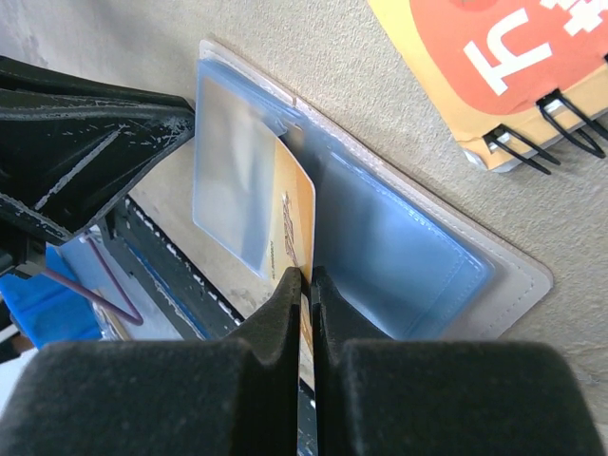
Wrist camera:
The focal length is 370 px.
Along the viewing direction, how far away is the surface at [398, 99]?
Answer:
110 mm
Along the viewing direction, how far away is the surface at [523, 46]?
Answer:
73 mm
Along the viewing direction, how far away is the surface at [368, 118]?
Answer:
120 mm
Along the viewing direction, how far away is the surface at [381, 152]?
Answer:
122 mm
